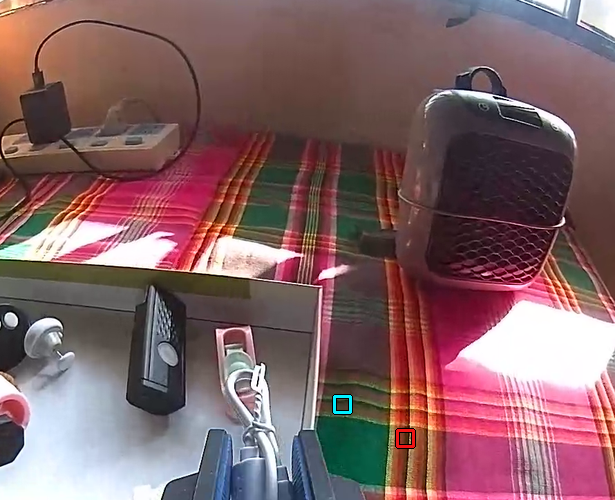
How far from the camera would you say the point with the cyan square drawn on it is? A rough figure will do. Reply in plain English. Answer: The estimated depth of the point with the cyan square drawn on it from the camera is 20cm.
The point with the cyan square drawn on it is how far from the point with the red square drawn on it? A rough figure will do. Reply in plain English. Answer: In the real scene, the point with the red square drawn on it and the point with the cyan square drawn on it are separated by 4cm, point to point.
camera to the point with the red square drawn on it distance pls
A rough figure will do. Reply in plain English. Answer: The camera depth at the point with the red square drawn on it is 19cm.
